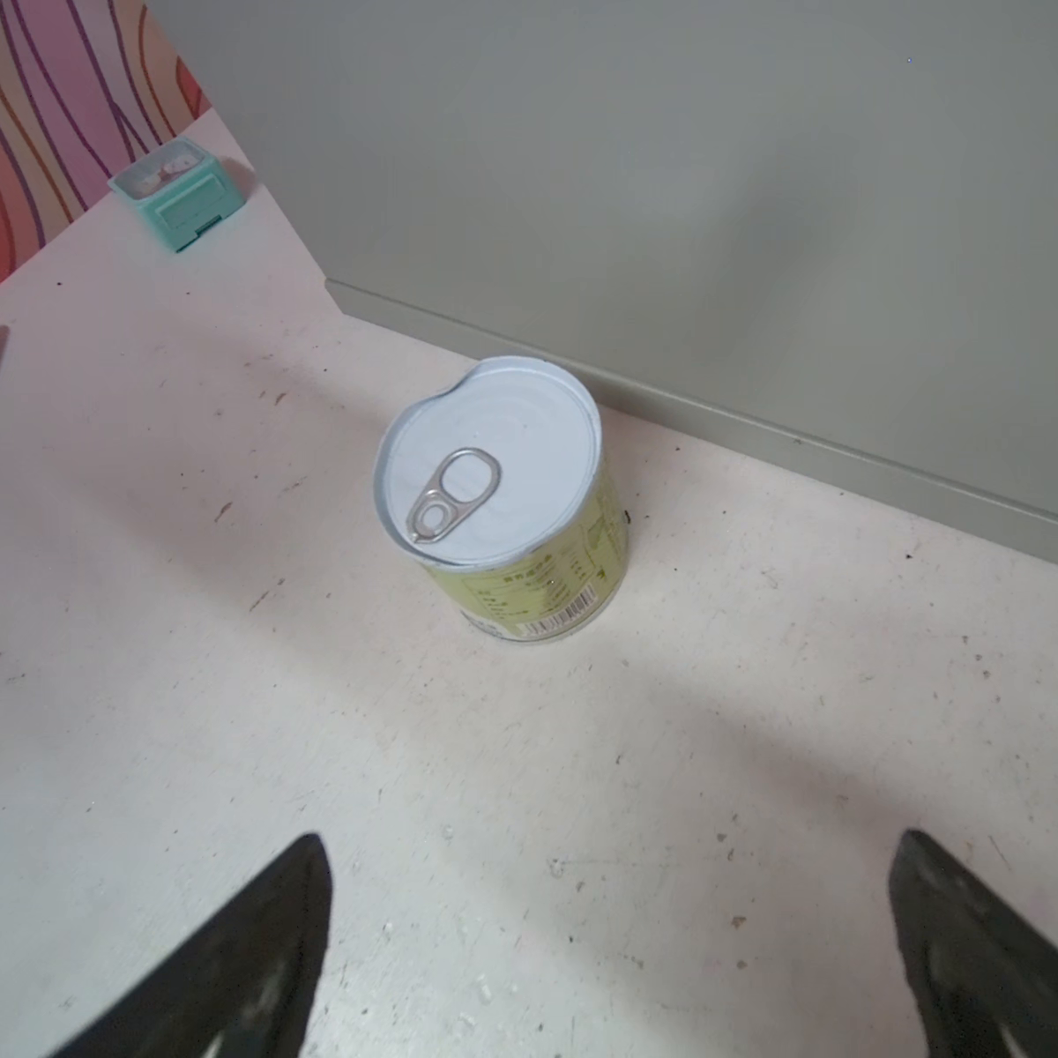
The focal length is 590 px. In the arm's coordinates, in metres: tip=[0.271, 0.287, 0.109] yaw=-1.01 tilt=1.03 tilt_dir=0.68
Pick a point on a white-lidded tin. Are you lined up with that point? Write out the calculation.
White-lidded tin: at (496, 497)
Where the gripper would land if lowered straight down: (658, 888)
Gap right in the image ≈ -0.037 m
Gap up in the image ≈ 0.094 m
Image right, in the arm's axes = (cos(yaw), sin(yaw)) = (cos(-1.01), sin(-1.01)) = (0.532, -0.847)
Image up, in the arm's axes = (-sin(yaw), cos(yaw)) = (0.847, 0.532)
Move = gap right × image right + gap up × image up = -0.037 × (0.532, -0.847) + 0.094 × (0.847, 0.532) = (0.060, 0.081) m
Target = tip + move = (0.271, 0.287) + (0.060, 0.081) = (0.331, 0.368) m
Length of the move = √(0.060² + 0.081²) = 0.101 m
Lined up (within 0.02 m)? 0.101 ≥ 0.02, so no
